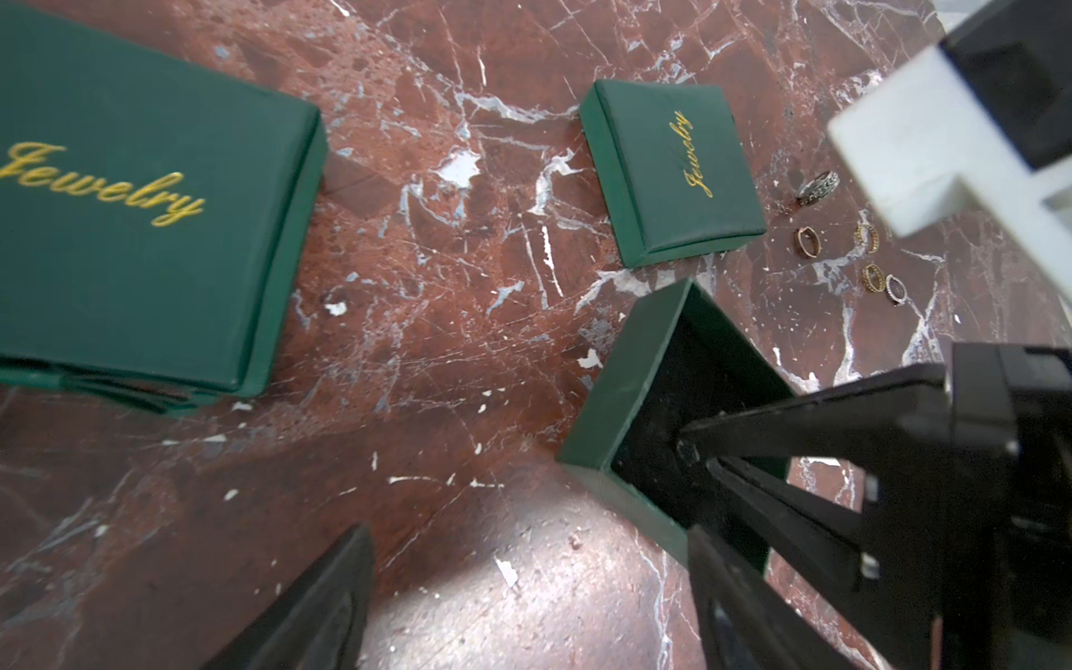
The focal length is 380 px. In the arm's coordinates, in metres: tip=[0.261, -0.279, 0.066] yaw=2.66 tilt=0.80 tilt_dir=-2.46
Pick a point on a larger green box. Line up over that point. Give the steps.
Larger green box: pixel (146, 202)
Where the gripper would land: (481, 508)
Offset right in the picture ≈ -0.100 m
Offset up in the picture ≈ 0.081 m
Picture right, in the arm's axes = (cos(yaw), sin(yaw)) = (cos(2.66), sin(2.66)) = (-0.886, 0.463)
Picture up, in the arm's axes = (-sin(yaw), cos(yaw)) = (-0.463, -0.886)
Move = offset right · picture right + offset up · picture up = -0.100 · (-0.886, 0.463) + 0.081 · (-0.463, -0.886) = (0.051, -0.118) m
New position = tip + move = (0.261, -0.279) + (0.051, -0.118) = (0.312, -0.397) m
Distance to move = √(0.051² + (-0.118)²) = 0.129 m
Lined up already (within 0.02 m)? 0.129 ≥ 0.02, so no
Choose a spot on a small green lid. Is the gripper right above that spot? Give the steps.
Small green lid: pixel (673, 168)
Where the gripper would land: (481, 508)
Offset right in the picture ≈ 0.086 m
Offset up in the picture ≈ 0.145 m
Picture right, in the arm's axes = (cos(yaw), sin(yaw)) = (cos(2.66), sin(2.66)) = (-0.886, 0.463)
Picture up, in the arm's axes = (-sin(yaw), cos(yaw)) = (-0.463, -0.886)
Move = offset right · picture right + offset up · picture up = 0.086 · (-0.886, 0.463) + 0.145 · (-0.463, -0.886) = (-0.143, -0.089) m
New position = tip + move = (0.261, -0.279) + (-0.143, -0.089) = (0.118, -0.368) m
Distance to move = √((-0.143)² + (-0.089)²) = 0.168 m
Lined up (within 0.02 m)? 0.168 ≥ 0.02, so no
